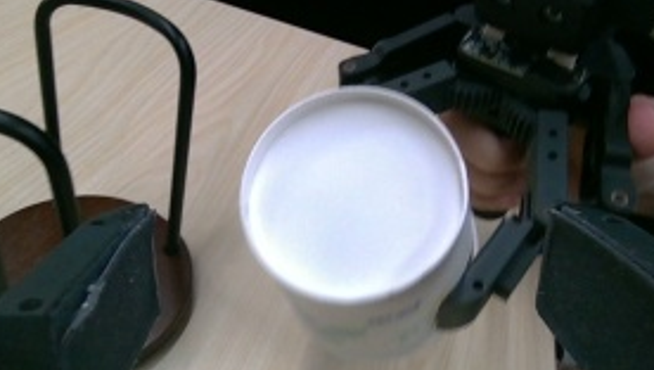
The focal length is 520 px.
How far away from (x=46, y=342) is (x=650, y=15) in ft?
0.710

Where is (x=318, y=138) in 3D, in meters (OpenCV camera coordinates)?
(-0.002, -0.011, 0.127)

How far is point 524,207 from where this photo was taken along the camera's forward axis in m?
0.174

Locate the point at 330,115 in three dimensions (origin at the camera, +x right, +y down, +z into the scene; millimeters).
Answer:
(1, -17, 129)

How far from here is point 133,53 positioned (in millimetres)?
419

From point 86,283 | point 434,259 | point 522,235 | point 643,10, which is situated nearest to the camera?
point 86,283

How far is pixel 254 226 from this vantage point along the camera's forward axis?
4.75 inches

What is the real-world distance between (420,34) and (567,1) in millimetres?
58

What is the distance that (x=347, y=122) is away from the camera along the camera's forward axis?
5.01 inches

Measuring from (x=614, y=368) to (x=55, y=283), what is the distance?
0.266 feet

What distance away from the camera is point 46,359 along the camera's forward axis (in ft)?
0.201

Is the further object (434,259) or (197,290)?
(197,290)

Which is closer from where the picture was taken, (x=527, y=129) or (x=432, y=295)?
(x=432, y=295)

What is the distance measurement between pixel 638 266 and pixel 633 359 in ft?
0.043

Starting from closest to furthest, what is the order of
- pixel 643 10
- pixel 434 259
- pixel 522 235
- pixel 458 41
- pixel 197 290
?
pixel 434 259 < pixel 522 235 < pixel 643 10 < pixel 458 41 < pixel 197 290

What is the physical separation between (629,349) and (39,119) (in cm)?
35.2

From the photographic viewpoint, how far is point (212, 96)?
0.395m

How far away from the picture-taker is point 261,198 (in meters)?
0.125

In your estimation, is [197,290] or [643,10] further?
[197,290]

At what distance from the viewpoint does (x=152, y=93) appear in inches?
14.95

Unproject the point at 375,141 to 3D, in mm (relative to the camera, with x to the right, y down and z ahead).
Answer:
(11, -10, 125)

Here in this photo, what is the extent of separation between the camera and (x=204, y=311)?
248mm

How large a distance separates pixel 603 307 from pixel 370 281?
0.153 feet
